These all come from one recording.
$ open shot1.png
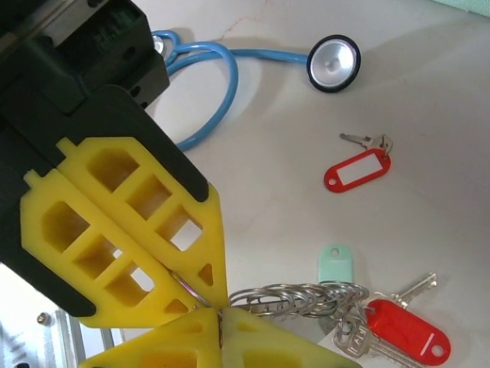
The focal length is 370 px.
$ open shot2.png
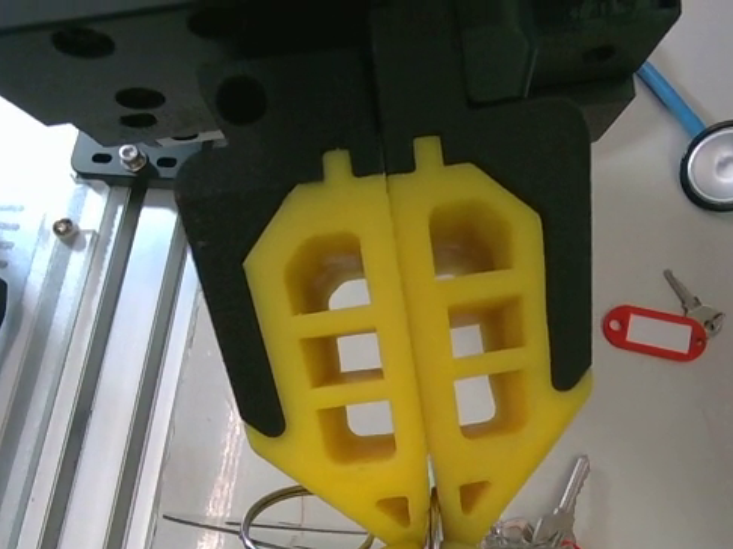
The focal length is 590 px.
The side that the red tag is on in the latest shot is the right.
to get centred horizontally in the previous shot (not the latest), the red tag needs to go left.
